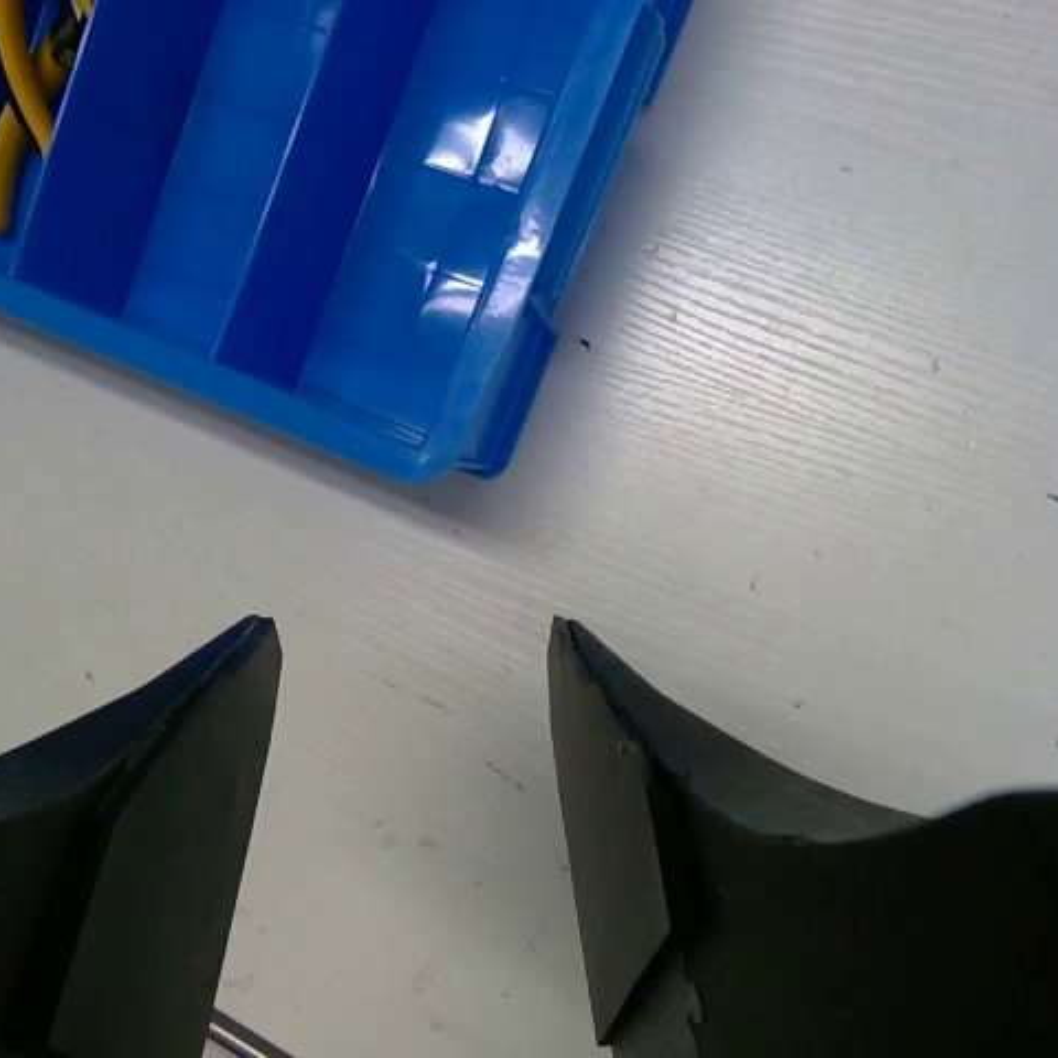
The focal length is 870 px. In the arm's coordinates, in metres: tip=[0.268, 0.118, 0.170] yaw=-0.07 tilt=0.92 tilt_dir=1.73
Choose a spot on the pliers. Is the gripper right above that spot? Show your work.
Pliers: at (38, 76)
Where the gripper would land: (562, 589)
Offset right in the image ≈ -0.200 m
Offset up in the image ≈ 0.196 m
Image right, in the arm's axes = (cos(yaw), sin(yaw)) = (cos(-0.07), sin(-0.07)) = (0.998, -0.070)
Image up, in the arm's axes = (-sin(yaw), cos(yaw)) = (0.070, 0.998)
Move = offset right * image right + offset up * image up = -0.200 * (0.998, -0.070) + 0.196 * (0.070, 0.998) = (-0.186, 0.210) m
Target = tip + move = (0.268, 0.118) + (-0.186, 0.210) = (0.082, 0.328) m
Distance to move = sqrt((-0.186)^2 + 0.210^2) = 0.281 m
Lined up (within 0.02 m)? 0.281 >= 0.02, so no
